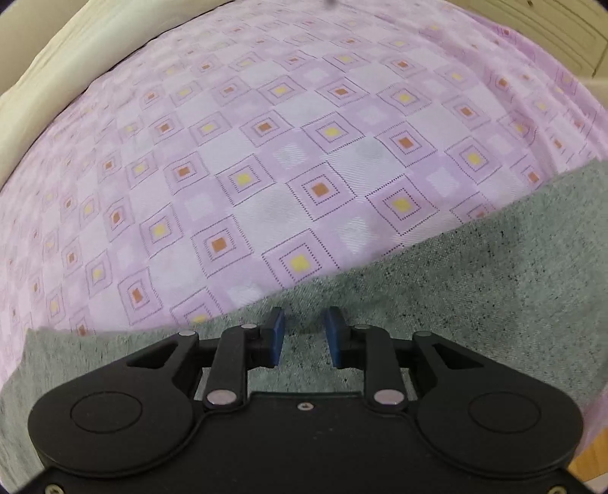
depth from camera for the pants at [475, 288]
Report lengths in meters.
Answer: I'd say 0.139 meters.
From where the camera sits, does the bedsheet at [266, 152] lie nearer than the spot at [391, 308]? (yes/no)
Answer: no
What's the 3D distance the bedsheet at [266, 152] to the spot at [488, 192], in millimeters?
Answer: 168 millimeters
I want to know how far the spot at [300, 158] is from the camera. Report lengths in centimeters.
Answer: Estimated at 20.0 centimeters.
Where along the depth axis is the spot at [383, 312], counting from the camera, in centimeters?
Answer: Roughly 14.3 centimeters from the viewpoint.
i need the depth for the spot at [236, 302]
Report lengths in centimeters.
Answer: The spot at [236, 302] sits about 16.6 centimeters away.
